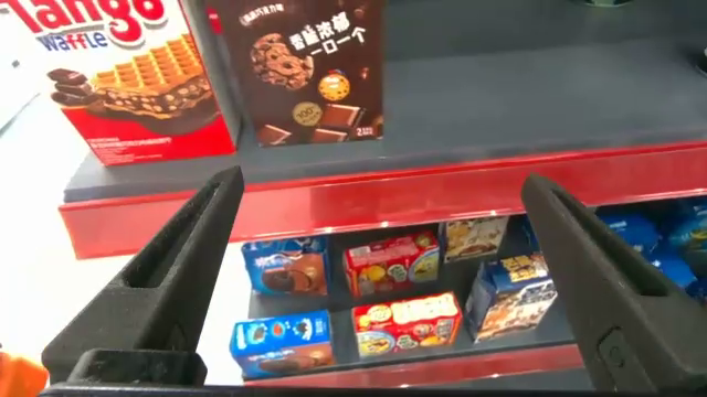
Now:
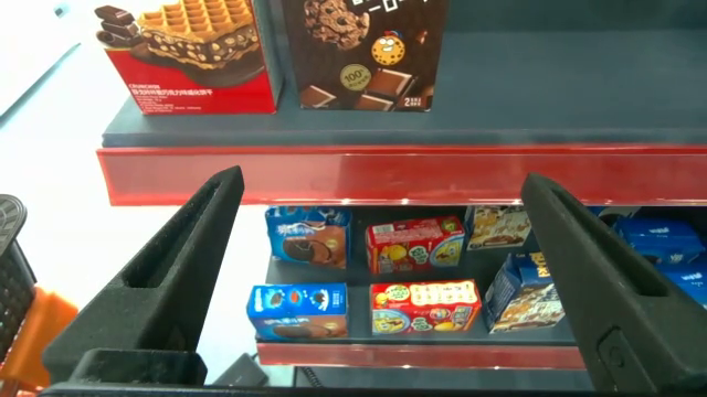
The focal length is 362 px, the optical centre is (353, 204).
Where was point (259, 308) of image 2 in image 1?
[242, 345]
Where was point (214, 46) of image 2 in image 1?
[169, 97]
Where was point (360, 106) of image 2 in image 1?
[316, 139]
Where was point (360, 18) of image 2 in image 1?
[304, 61]
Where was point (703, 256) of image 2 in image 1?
[661, 244]
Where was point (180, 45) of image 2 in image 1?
[135, 99]
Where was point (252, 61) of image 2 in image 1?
[207, 107]
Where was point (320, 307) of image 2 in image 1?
[304, 336]
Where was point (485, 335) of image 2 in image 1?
[472, 345]
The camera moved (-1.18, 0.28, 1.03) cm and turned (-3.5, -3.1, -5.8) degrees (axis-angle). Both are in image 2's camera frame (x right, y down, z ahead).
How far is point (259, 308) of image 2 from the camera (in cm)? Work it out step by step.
Match in image 1: (242, 345)
Lens distortion: small
Without the rotation = (242, 345) rotated by (3.5, 3.1, 5.8) degrees = (253, 308)
Disparity in x = 253 - 259 = -6 px, too small to triangulate
Depth by eye ≈ 49.5 cm
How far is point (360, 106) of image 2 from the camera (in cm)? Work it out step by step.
Match in image 1: (316, 139)
Lens distortion: small
Without the rotation = (316, 139) rotated by (3.5, 3.1, 5.8) degrees = (343, 114)
Disparity in x = 343 - 360 = -17 px
Pixels from centre = 343 - 353 = -10 px
Depth = (focal length · move right - pixels from centre · move ahead) / disparity = (362 · (-1.18) - (-10) · 1.03) / (-17) = (-427.16 - (-10.3)) / (-17) = -416.86 / (-17) = 24.5 cm
